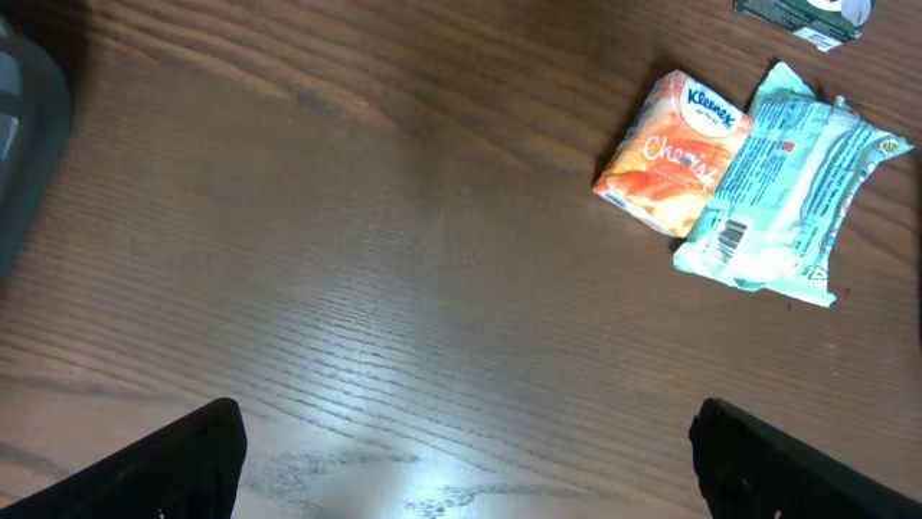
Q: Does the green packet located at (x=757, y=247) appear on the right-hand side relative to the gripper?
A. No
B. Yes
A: B
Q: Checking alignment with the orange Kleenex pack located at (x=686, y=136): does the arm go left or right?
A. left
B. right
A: B
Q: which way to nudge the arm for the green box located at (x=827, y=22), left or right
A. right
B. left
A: A
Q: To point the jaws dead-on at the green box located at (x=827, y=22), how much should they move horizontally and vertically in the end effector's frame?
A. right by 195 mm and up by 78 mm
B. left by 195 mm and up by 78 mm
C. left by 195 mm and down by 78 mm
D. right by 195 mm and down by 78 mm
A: A
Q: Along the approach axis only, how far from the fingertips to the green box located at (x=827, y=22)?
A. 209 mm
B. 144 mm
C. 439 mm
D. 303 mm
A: A
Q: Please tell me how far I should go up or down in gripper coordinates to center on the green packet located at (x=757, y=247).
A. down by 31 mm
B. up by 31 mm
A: A
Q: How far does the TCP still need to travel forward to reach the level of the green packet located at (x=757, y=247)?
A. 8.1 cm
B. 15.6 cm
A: B
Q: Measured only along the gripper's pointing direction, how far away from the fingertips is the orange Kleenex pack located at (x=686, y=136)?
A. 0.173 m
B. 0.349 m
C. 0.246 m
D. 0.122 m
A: A
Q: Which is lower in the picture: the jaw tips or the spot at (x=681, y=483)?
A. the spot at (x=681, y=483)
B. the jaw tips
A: A
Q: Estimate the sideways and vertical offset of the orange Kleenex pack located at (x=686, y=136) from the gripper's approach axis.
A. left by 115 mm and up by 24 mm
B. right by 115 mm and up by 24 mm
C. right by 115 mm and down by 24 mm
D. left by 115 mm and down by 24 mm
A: B
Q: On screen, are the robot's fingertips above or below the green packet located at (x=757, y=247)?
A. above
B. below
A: B
